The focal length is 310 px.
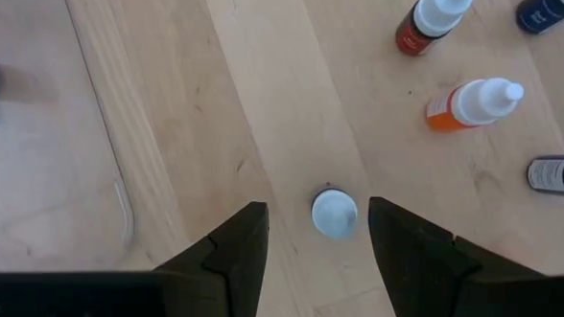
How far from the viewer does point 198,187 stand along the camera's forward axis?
0.154m

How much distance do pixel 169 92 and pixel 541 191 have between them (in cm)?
18.3

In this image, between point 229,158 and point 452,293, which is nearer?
point 452,293

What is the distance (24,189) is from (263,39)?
146mm

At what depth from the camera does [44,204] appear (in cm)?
16.1

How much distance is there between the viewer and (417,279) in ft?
0.237

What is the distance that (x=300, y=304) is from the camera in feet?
0.484

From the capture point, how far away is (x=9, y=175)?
16.3cm

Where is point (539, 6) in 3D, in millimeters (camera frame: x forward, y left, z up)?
(130, -112, 66)

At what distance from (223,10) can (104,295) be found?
15.2cm

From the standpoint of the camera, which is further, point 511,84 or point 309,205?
point 309,205

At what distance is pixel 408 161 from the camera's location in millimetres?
146

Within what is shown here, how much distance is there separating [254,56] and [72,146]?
10.5 centimetres

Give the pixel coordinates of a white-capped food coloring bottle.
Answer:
(335, 212)

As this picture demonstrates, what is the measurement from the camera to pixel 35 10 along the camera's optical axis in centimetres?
16.6

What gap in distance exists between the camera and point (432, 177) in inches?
5.68

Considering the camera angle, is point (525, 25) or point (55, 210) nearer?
point (525, 25)

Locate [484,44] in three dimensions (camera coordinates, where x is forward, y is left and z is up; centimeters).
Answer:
(14.4, -9.7, 5.5)
